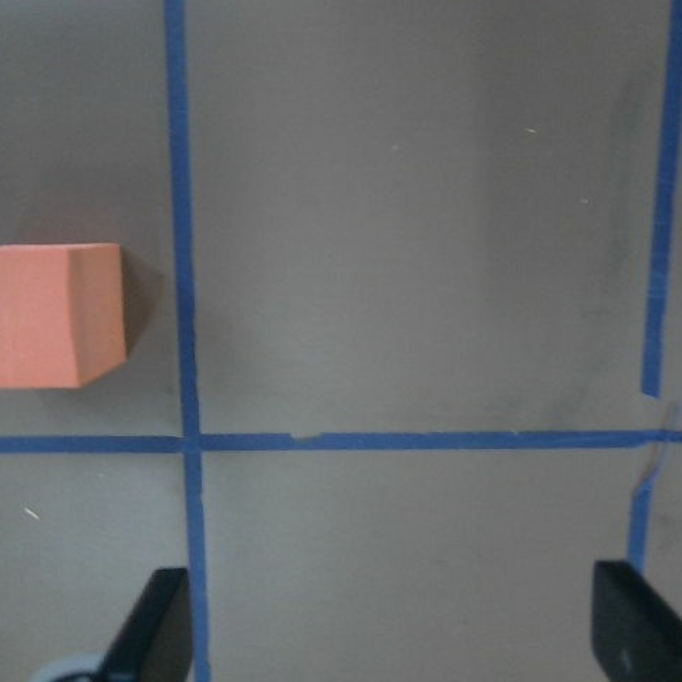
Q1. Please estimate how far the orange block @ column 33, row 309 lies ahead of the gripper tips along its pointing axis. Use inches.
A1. 5.3

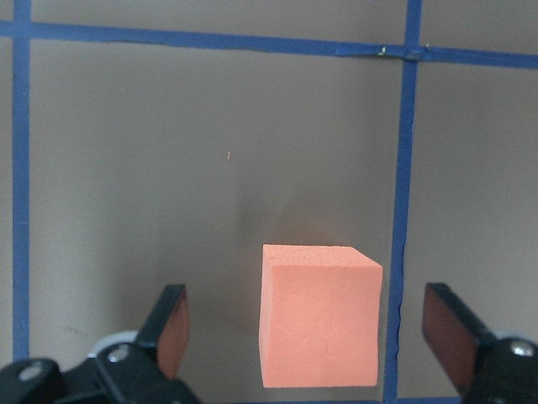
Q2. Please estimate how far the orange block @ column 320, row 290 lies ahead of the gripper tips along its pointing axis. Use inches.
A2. 1.5

